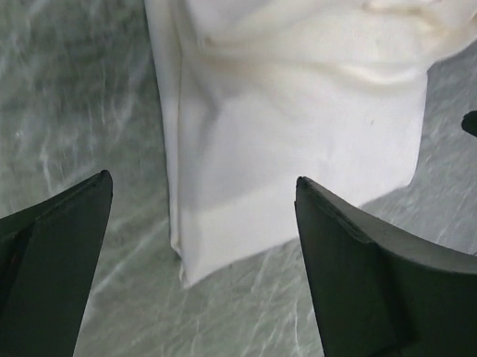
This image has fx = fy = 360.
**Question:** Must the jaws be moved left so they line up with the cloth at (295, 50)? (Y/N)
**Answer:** N

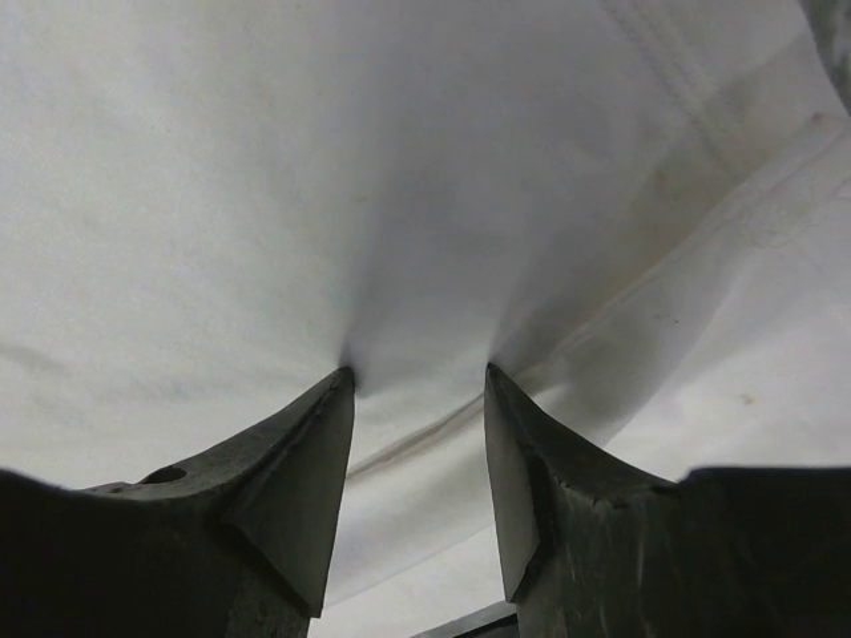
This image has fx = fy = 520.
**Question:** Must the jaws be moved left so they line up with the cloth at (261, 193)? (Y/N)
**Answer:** Y

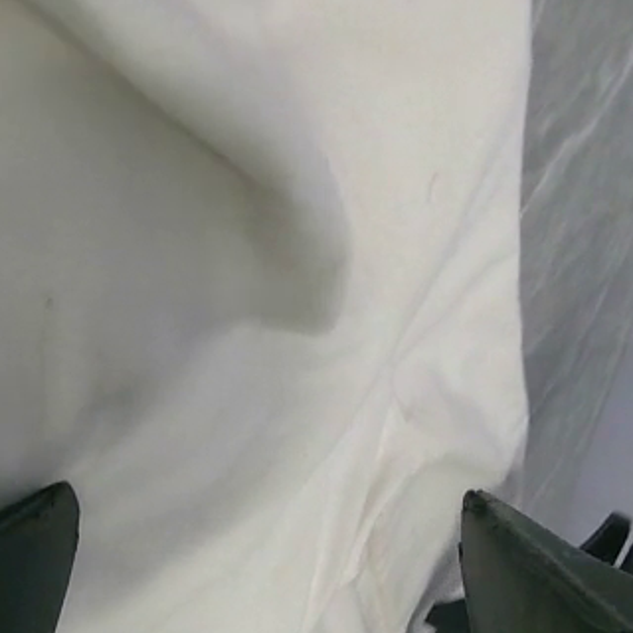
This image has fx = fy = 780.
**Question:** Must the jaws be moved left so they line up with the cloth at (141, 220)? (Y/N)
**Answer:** Y

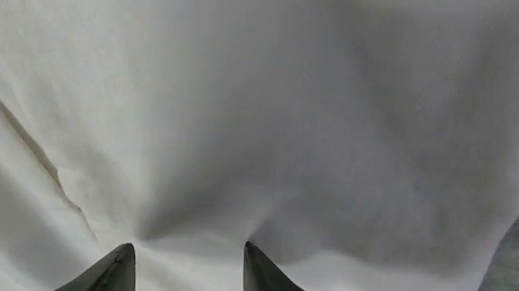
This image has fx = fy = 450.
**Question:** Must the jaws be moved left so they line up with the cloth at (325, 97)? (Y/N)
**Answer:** N

